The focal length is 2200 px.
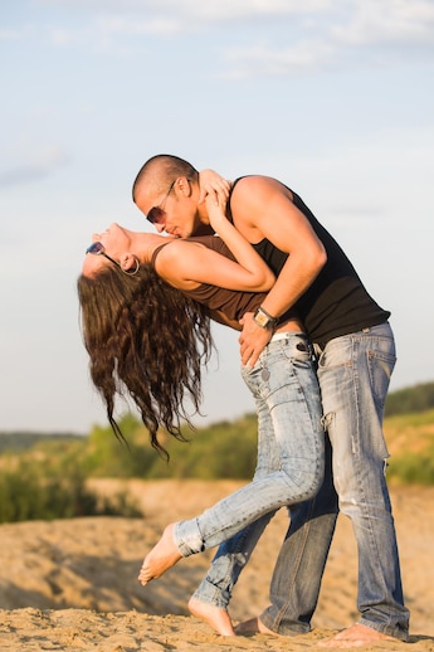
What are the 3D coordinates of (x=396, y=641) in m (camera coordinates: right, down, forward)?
(0.79, 1.39, 9.67)

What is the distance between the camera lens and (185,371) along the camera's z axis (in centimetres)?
1031

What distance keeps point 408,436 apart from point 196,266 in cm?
3209

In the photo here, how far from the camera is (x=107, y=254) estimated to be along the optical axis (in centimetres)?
993

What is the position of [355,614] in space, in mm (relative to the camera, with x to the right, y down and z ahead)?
(1319, 2752, 20935)

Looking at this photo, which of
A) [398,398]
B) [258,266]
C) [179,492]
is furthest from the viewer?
[398,398]

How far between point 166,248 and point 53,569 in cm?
1037

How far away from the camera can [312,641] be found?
10.0 m

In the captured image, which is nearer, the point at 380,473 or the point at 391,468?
the point at 380,473

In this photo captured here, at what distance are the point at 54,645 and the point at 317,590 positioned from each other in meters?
1.32

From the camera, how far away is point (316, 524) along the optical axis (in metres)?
10.2

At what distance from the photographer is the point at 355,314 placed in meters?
9.56

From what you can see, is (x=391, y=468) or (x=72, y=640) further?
(x=391, y=468)

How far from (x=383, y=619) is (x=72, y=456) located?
3182 cm

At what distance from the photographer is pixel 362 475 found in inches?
370

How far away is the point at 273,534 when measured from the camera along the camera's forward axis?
83.0 feet

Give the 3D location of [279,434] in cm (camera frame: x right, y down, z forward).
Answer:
(27, 47, 949)

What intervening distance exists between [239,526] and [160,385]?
1.01 metres

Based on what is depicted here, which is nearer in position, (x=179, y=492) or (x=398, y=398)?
(x=179, y=492)

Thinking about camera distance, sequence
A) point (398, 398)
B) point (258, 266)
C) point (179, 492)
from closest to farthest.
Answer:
point (258, 266)
point (179, 492)
point (398, 398)

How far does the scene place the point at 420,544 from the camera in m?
25.6

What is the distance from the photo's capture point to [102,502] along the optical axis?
2861 centimetres

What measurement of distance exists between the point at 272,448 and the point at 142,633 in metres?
1.10
